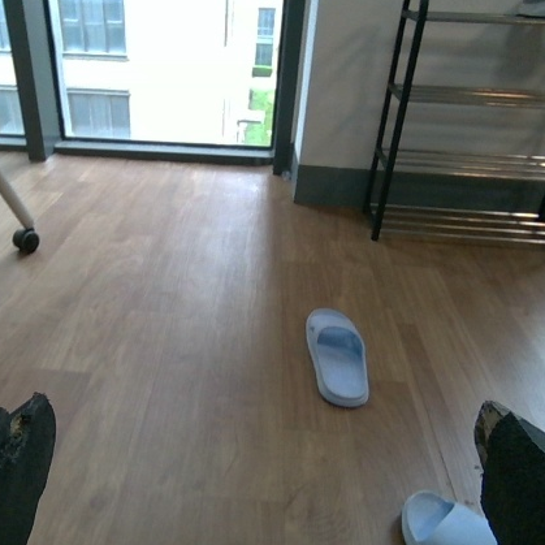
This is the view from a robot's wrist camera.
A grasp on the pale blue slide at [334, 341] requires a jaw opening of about 9.5 centimeters.
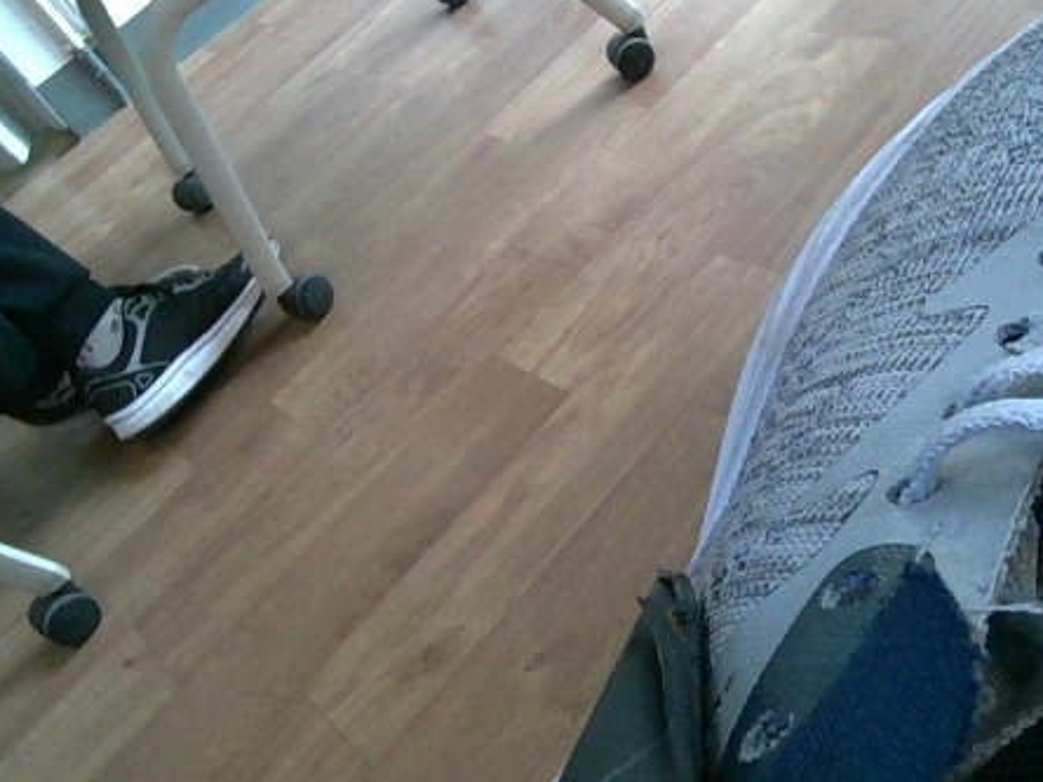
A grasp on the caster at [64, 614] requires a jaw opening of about 5.6 centimeters.
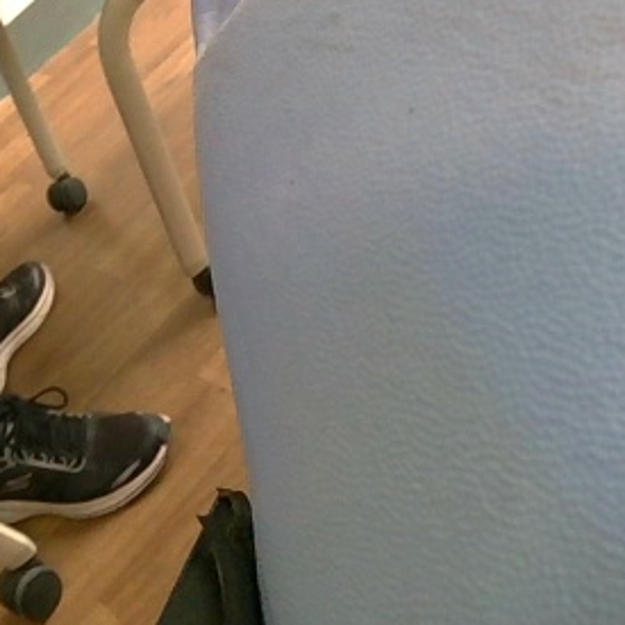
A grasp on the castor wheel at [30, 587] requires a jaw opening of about 5.8 centimeters.
